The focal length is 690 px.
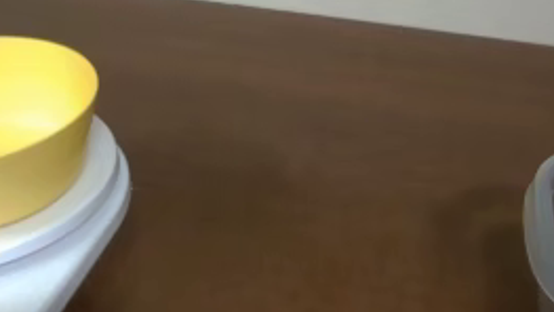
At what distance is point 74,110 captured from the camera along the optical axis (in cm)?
35.0

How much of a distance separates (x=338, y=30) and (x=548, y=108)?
7.77 inches

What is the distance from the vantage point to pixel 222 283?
13.68 inches

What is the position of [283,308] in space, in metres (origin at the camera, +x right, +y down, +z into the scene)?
(0.004, 0.072, 0.334)

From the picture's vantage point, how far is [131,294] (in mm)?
341

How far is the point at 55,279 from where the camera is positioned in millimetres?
316

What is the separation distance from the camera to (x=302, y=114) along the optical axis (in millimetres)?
482

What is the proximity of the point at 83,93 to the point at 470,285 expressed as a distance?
0.705ft

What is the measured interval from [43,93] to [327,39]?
0.283m

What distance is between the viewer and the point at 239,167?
0.428m

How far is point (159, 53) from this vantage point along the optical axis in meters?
0.557

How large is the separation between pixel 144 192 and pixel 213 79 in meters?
0.142

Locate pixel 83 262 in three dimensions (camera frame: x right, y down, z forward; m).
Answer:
(-0.089, 0.049, 0.332)

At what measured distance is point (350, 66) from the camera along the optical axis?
0.546 m

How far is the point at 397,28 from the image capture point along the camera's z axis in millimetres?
608

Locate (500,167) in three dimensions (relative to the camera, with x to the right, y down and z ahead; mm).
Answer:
(144, 7, 432)

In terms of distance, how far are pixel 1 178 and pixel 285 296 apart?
0.140 meters

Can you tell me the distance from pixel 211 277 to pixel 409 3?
1.158 feet
